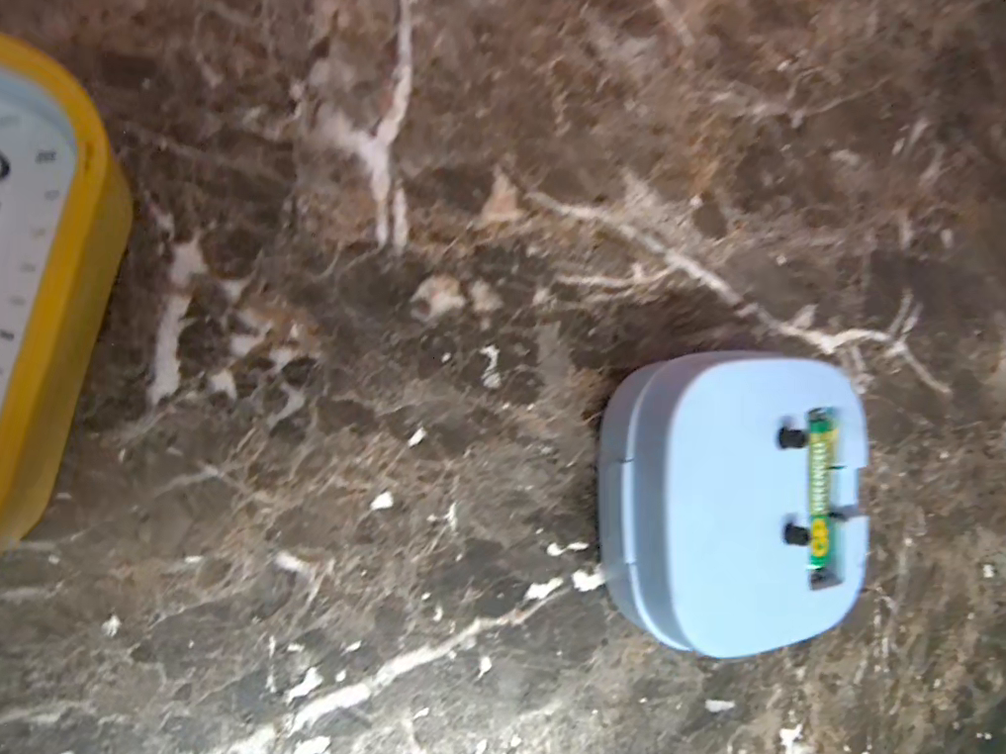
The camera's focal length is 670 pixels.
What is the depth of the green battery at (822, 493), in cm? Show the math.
True span ≈ 5.8 cm
Edge pixels: (821, 409), (824, 584)
Span in pixels = √((824 - 821)² + (584 - 409)²) = 175 px
Depth = focal length × true span / span in pixels = 670 × 5.8 / 175 = 22.2 cm
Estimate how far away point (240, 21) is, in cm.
17.5
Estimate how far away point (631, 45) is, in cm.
23.2
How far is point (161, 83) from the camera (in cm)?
16.7
